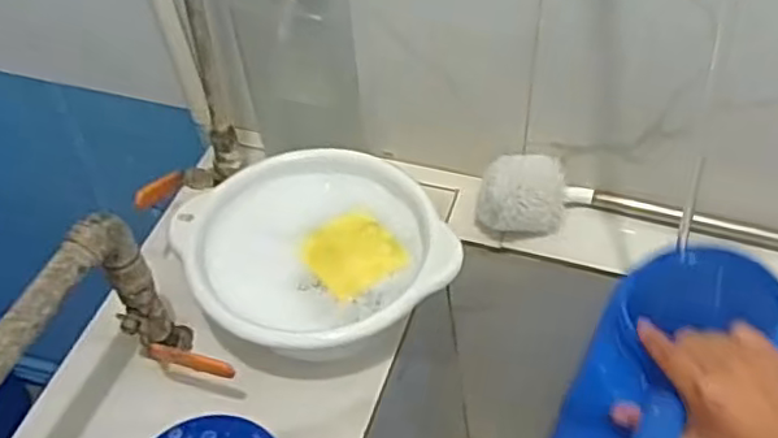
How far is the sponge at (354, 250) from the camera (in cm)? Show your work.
Endpoints: (312, 281), (389, 229)
Physical size: about 7.7 cm
Size in pixels = sqrt((389 - 312)^2 + (281 - 229)^2) = 93 px
Focal length: about 750 px
Depth = focal length * physical size / size in pixels = 750 * 7.7 / 93 = 62.1 cm
